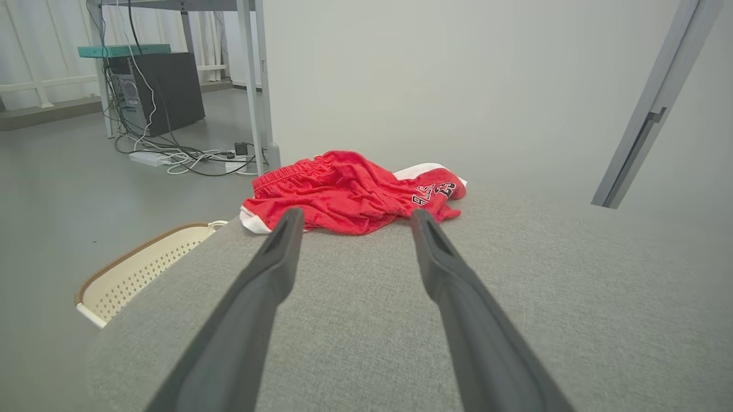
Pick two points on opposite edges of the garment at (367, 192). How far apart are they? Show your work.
Real span ≈ 30.5 cm
Endpoints: (253, 190), (465, 195)
Span in pixels = √((465 - 253)² + (195 - 190)²) = 212 px
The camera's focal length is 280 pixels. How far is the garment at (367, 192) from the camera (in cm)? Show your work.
Depth = focal length · real span / span in pixels = 280 · 30.5 / 212 = 40.3 cm
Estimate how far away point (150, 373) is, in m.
0.207
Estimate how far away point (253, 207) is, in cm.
36.2
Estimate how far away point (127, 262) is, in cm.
60.1
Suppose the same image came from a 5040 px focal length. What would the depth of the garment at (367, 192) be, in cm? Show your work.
Depth = focal length · real span / span in pixels = 5040 · 30.5 / 212 = 725.1 cm
